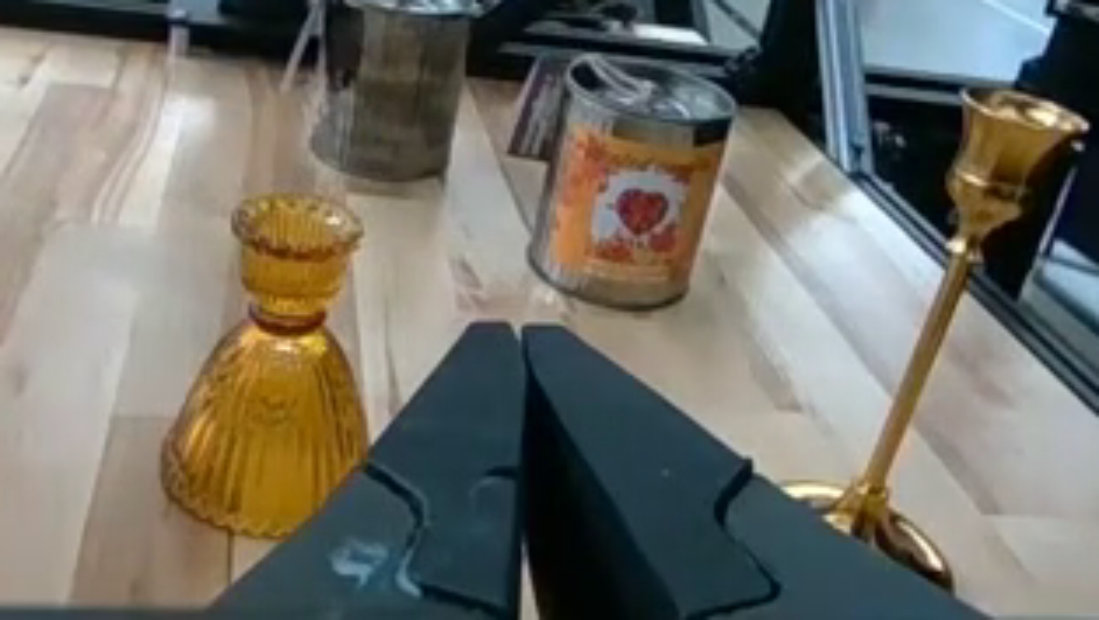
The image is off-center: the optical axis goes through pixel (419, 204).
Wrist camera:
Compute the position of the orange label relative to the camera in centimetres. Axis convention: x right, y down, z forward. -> 9.2, -0.6, 48.8
